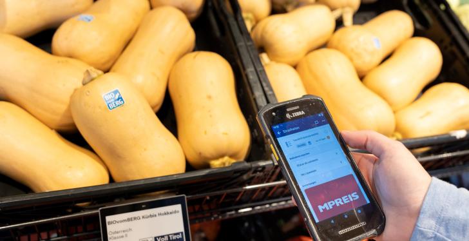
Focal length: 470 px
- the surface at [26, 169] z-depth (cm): 59
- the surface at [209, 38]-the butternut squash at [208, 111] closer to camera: butternut squash at [208, 111]
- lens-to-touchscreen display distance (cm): 53
